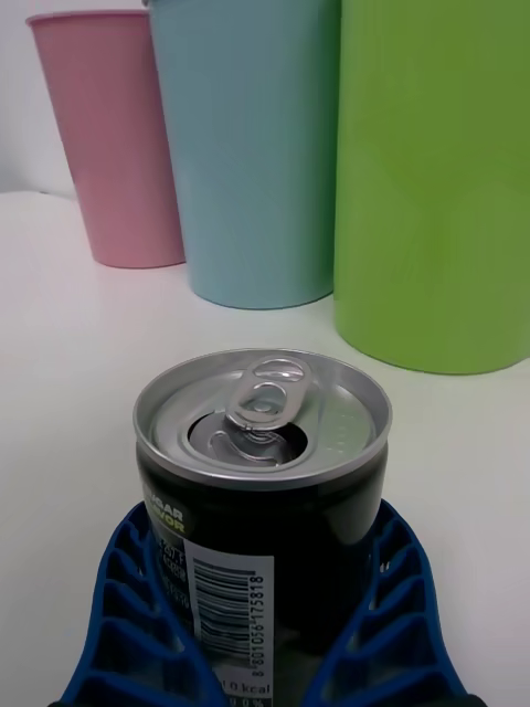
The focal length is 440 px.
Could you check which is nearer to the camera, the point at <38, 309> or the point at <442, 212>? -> the point at <442, 212>
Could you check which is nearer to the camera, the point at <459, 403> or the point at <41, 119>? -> the point at <459, 403>
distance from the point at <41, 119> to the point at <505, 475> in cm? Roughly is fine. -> about 83 centimeters
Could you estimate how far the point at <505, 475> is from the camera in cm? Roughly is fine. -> about 21 centimeters
